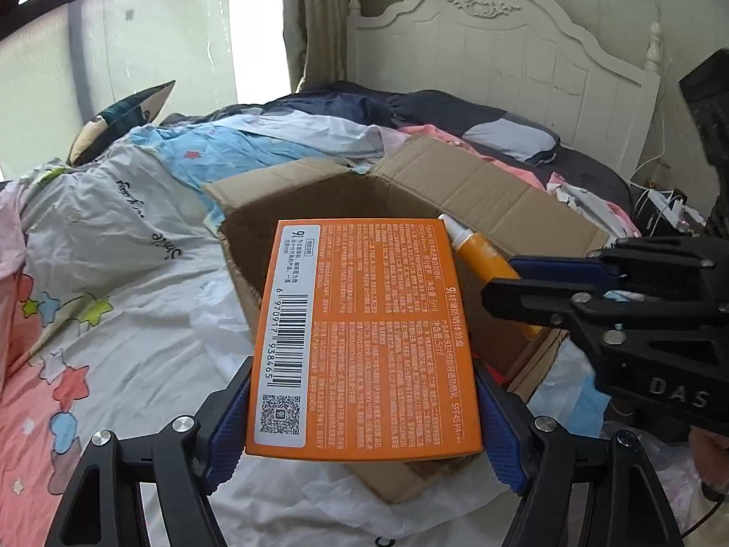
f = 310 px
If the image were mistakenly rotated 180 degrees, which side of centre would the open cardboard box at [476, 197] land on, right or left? left
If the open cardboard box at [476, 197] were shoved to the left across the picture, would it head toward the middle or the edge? the middle
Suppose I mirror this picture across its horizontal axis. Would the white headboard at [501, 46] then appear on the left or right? right
